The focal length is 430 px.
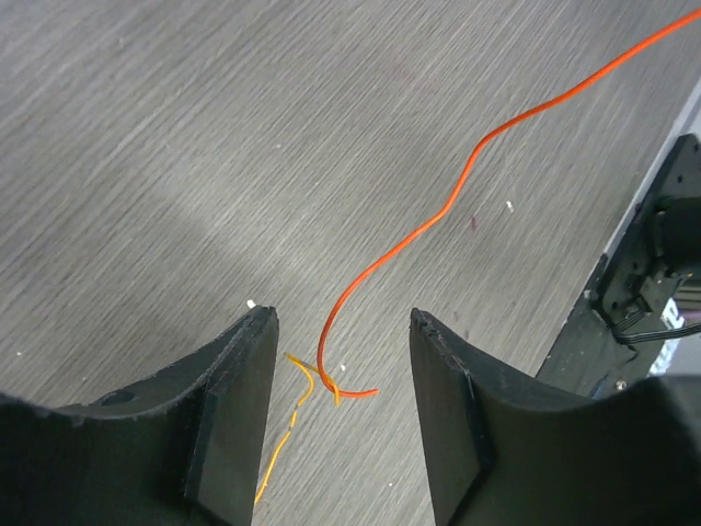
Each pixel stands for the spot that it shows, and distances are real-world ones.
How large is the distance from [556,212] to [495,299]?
0.286 feet

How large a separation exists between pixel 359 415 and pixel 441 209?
0.13m

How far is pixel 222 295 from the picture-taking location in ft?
0.68

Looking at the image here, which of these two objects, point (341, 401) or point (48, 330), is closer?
point (48, 330)

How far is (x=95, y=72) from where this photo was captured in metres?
0.18

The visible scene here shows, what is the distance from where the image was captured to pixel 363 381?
0.24 meters

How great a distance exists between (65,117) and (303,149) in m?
0.11

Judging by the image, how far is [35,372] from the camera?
0.17m

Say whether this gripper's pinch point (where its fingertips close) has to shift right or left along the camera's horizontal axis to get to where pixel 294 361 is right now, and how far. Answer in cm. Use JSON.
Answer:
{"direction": "left", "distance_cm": 2.6}

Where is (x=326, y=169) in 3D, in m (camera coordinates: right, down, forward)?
(-0.013, -0.052, 0.233)

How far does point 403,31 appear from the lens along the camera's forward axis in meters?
0.26

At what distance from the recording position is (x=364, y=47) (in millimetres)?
243

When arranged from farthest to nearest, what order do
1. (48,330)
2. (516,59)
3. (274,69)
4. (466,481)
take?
1. (516,59)
2. (274,69)
3. (48,330)
4. (466,481)

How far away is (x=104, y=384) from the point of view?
0.18 metres

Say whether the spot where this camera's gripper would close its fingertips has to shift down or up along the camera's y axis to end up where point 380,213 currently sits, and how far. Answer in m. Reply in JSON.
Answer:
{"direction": "up", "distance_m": 0.048}

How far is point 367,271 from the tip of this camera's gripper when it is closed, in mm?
92

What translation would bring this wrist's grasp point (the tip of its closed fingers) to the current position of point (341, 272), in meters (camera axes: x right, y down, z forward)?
(-0.002, -0.014, 0.087)

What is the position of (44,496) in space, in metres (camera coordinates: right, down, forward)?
(-0.030, 0.023, 0.042)

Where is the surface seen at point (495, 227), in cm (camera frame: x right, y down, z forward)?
(9.6, -2.5, 28.7)

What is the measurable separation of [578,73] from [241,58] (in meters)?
0.26

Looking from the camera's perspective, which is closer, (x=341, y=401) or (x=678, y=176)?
(x=341, y=401)

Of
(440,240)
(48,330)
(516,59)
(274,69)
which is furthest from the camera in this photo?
(516,59)

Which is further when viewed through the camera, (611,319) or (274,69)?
(611,319)

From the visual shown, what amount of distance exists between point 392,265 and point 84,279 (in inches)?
6.07

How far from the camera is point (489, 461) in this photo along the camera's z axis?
70mm

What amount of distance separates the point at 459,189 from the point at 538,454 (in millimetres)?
234

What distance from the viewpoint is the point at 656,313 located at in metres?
0.35
